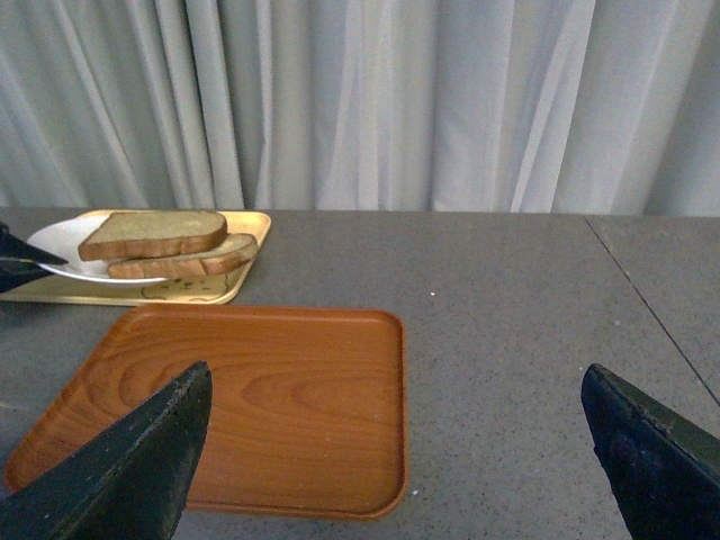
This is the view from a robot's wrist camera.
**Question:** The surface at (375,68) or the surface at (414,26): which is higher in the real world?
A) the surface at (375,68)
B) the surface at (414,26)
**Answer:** B

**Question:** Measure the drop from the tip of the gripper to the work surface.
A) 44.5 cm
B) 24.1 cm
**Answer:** B

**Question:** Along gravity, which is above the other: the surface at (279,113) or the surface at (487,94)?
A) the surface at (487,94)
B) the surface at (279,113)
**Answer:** A

